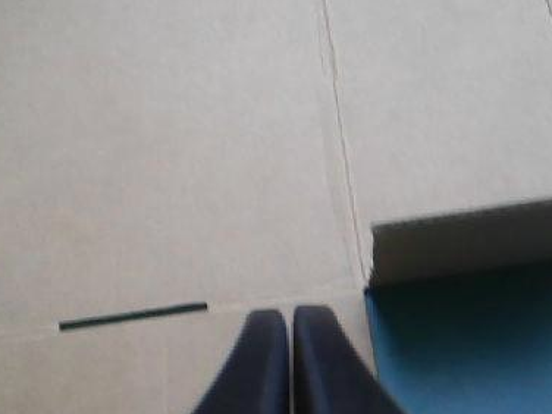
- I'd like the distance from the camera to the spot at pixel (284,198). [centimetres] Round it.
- About 30 cm from the camera.
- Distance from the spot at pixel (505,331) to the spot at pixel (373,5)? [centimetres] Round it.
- Around 16 cm.
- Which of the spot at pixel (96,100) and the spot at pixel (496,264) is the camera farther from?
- The farther one is the spot at pixel (96,100).
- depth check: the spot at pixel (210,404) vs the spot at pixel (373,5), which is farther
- I think the spot at pixel (373,5).
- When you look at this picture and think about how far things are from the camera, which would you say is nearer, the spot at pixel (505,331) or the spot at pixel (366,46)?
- The spot at pixel (505,331), by the look of it.
